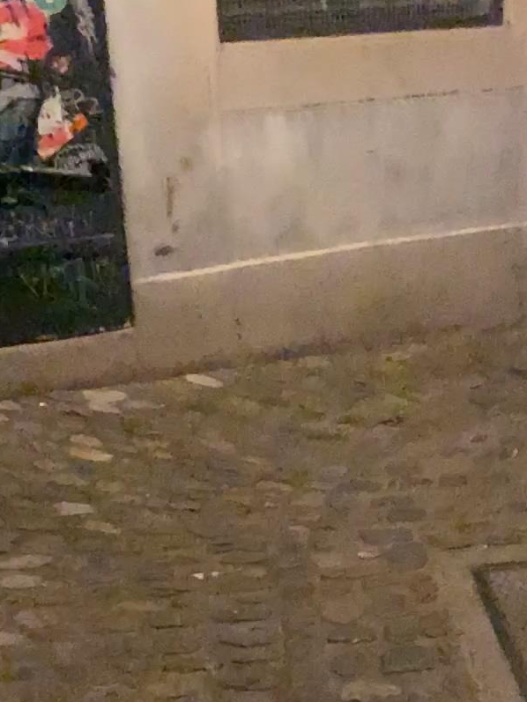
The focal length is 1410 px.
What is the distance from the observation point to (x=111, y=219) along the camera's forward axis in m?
4.07

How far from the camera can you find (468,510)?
321 centimetres

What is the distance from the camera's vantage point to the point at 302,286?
175 inches

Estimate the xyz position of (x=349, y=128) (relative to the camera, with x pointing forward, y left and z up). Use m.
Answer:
(4.46, -0.27, 0.68)

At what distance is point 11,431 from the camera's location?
3790 millimetres

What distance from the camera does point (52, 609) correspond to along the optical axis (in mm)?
2810

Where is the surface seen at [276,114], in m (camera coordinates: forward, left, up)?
(4.34, -0.04, 0.70)

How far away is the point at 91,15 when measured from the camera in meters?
3.91

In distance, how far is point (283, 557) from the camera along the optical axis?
3034mm

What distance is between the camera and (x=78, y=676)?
2.56m

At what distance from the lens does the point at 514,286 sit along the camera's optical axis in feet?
15.7
